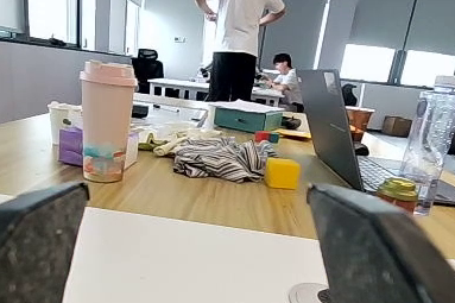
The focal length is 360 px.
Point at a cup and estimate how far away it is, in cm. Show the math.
Position in the image: (108, 83)
Edge pixels: (108, 63), (108, 181)
Apparent size = 181 − 63 = 118 px
Physical size ≈ 16.7 cm
Depth = focal length × physical size / apparent size = 360 × 16.7 / 118 = 50.9 cm
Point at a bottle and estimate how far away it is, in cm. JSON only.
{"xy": [437, 107], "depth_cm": 54.9}
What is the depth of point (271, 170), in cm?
59.7
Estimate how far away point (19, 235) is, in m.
0.065
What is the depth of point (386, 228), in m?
0.065
